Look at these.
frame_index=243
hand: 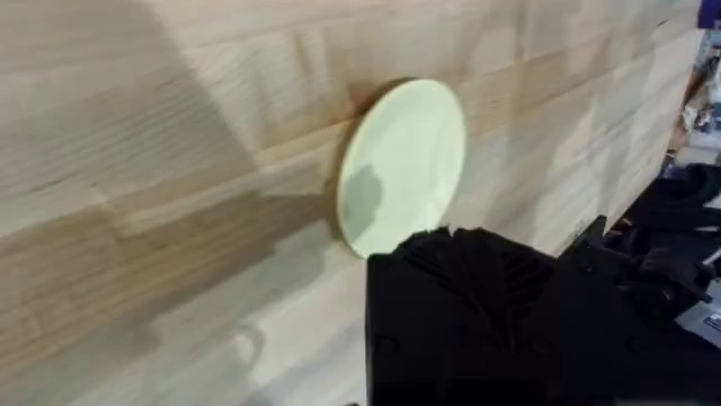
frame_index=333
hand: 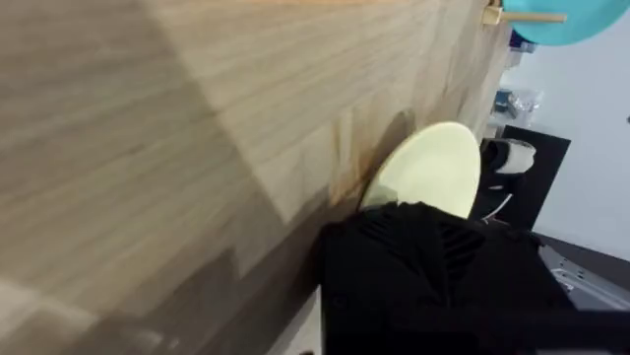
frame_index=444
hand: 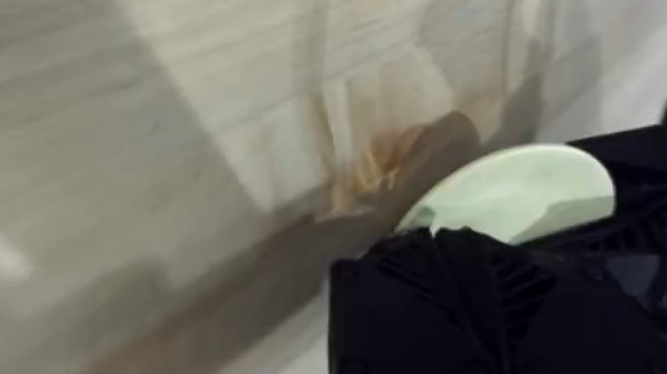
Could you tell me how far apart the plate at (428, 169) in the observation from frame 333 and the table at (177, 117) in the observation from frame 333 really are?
16.0 centimeters.
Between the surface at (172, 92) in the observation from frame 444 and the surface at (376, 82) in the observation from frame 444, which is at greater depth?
The surface at (376, 82) in the observation from frame 444.
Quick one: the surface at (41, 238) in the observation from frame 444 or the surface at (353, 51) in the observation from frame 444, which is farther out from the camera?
The surface at (353, 51) in the observation from frame 444.
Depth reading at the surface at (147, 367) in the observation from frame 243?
18.1 centimeters.
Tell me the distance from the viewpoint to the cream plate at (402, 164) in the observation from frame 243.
25.2 centimeters.
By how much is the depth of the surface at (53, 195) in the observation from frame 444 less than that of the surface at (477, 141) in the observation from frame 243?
21.2 centimeters.
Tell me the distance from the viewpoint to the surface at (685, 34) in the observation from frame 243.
68.0 centimeters.
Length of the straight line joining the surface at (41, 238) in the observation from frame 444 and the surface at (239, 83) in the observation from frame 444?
6.0 centimeters.
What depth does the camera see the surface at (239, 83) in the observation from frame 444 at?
13.1 centimeters.
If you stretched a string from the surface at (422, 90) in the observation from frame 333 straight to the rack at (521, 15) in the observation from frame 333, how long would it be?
20.7 centimeters.
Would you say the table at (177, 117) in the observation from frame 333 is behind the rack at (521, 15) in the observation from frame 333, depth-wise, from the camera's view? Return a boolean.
False
